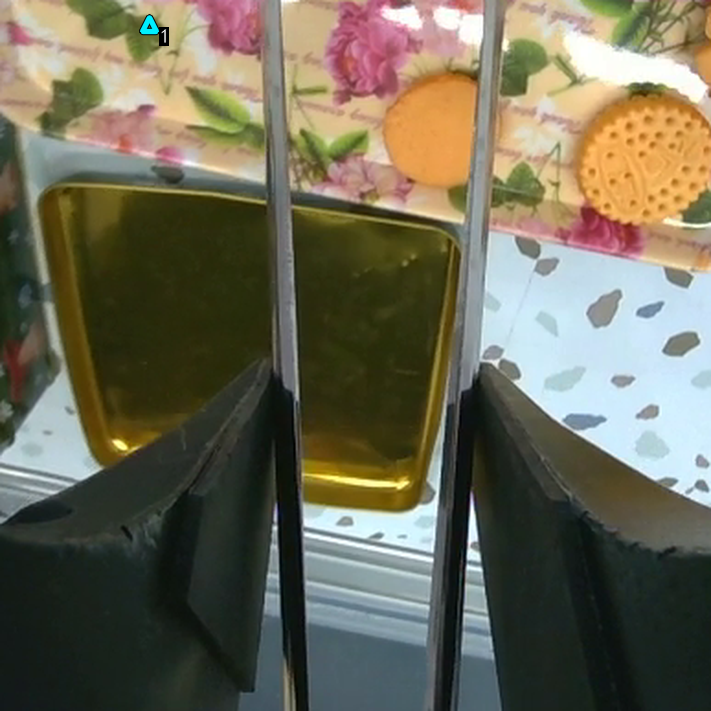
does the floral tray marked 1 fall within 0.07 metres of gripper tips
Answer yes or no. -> no
